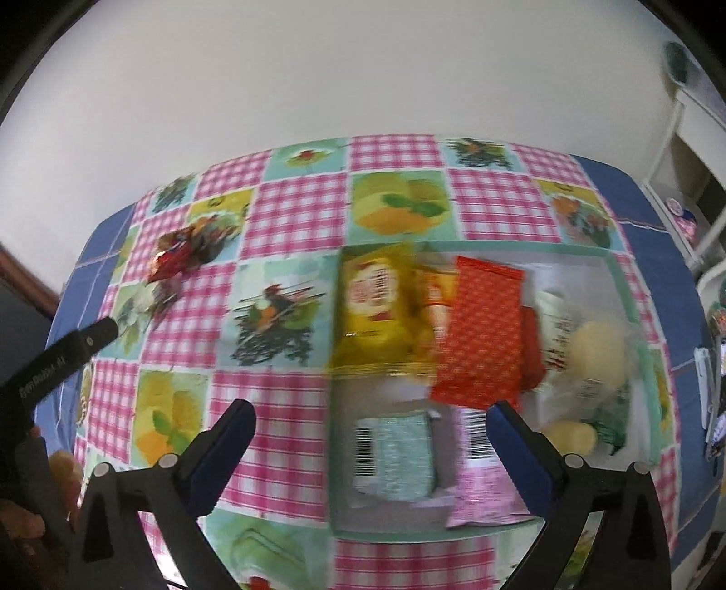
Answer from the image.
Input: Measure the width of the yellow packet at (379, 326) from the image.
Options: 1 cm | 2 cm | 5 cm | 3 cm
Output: 5 cm
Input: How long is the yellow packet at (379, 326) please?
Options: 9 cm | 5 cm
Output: 9 cm
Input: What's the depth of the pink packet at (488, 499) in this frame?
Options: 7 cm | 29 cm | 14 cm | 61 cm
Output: 14 cm
